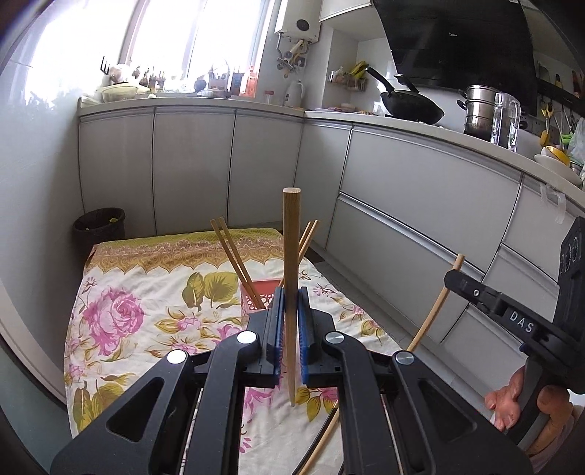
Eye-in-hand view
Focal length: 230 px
the surface at [331, 146] depth value: 102.2 centimeters
the surface at [208, 203] depth value: 111.4 centimeters
the surface at [366, 330] depth value: 41.5 centimeters
the surface at [291, 164] depth value: 126.0 centimeters
the surface at [132, 332] depth value: 30.5 centimeters
the surface at [211, 182] depth value: 107.3 centimeters
